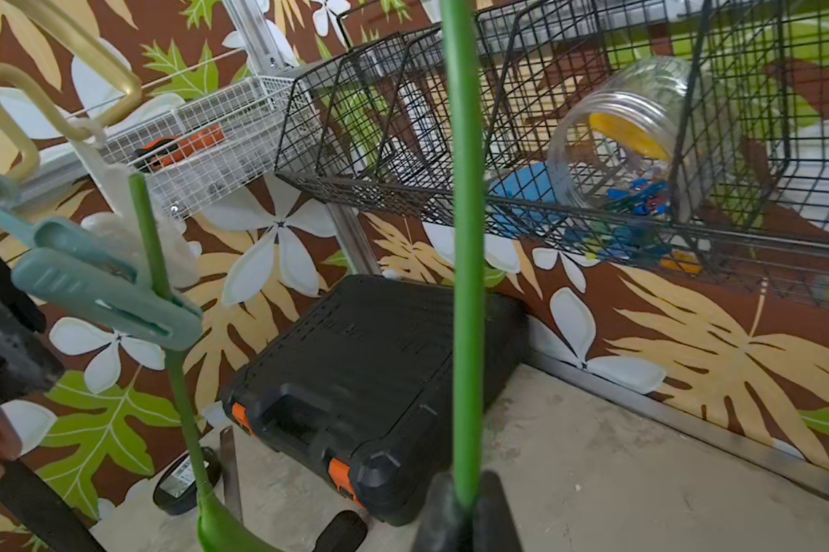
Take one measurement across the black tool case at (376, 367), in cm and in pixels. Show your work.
Physical span ≈ 26.9 cm
Edge pixels: (309, 467), (433, 285)
Apparent span = sqrt((433 - 309)^2 + (467 - 285)^2) = 220 px
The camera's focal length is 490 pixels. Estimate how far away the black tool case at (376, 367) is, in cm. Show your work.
Depth = focal length * physical span / apparent span = 490 * 26.9 / 220 = 59.9 cm
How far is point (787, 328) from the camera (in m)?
0.39
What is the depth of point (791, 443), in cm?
44.2
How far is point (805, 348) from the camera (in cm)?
38.6
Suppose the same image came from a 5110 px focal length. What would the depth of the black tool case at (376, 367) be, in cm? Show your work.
Depth = focal length * physical span / apparent span = 5110 * 26.9 / 220 = 624.8 cm
